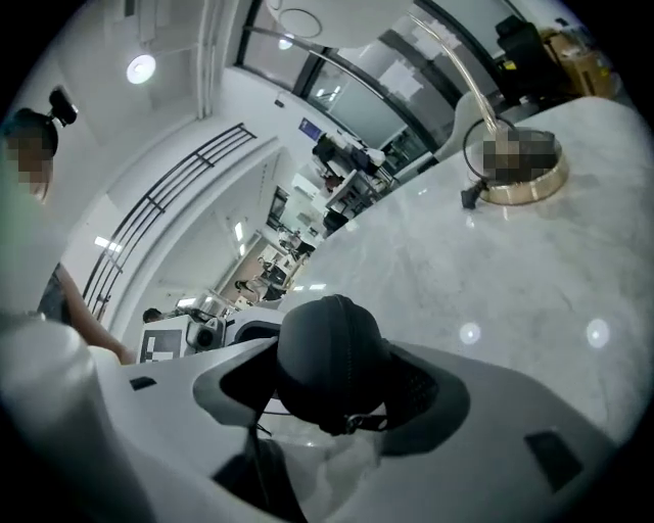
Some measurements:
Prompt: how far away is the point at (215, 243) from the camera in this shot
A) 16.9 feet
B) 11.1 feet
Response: B

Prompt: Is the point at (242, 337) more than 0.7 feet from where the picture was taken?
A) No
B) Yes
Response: A

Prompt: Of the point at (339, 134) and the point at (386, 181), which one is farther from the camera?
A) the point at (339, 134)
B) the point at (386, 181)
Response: B

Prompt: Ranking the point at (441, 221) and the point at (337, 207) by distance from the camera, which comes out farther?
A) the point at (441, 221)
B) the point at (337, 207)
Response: B

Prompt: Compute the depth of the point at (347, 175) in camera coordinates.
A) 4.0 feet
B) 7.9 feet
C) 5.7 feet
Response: B

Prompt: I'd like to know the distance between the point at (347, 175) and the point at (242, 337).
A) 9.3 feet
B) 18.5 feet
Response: A

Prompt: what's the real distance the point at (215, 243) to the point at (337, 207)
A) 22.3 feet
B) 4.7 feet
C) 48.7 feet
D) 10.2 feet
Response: D

